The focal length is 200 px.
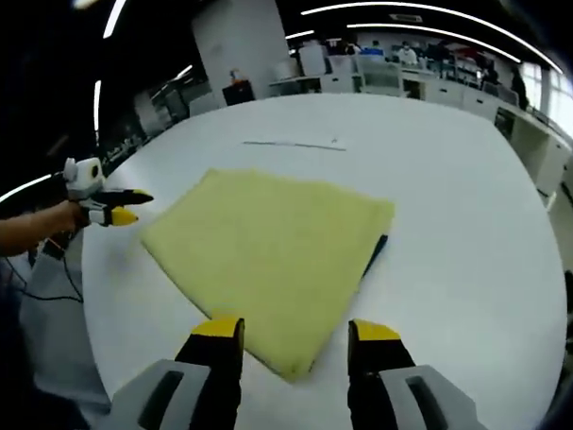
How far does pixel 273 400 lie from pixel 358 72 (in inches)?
95.31

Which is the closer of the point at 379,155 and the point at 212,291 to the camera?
the point at 212,291

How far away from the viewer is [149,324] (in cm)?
17.6

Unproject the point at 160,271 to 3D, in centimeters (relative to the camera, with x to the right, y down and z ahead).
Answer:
(-18.1, 7.7, 23.6)

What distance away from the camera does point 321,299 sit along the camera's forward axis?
0.526 ft

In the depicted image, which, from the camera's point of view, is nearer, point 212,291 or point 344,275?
point 344,275

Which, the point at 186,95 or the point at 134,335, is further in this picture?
the point at 186,95

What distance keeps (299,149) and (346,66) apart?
2.137 metres

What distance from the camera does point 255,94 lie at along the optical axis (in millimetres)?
2513

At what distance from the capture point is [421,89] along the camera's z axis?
1.381 metres

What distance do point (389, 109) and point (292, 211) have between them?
53.6 cm

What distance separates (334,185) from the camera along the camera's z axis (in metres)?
0.278

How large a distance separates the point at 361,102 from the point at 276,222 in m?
0.626

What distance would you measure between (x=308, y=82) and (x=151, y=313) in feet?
9.071

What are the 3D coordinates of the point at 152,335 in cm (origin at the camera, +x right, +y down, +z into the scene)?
(-16.0, 13.7, 16.5)

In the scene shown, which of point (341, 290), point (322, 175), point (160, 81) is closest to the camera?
point (341, 290)

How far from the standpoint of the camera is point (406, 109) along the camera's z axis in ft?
1.674

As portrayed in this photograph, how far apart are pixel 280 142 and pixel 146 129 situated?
5406 mm

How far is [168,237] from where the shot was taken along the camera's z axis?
28.5cm

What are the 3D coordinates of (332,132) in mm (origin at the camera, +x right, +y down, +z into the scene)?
(106, -193, 431)

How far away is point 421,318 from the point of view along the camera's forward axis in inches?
4.88

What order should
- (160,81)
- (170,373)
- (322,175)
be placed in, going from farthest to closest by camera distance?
1. (160,81)
2. (322,175)
3. (170,373)

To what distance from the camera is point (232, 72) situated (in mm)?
2202
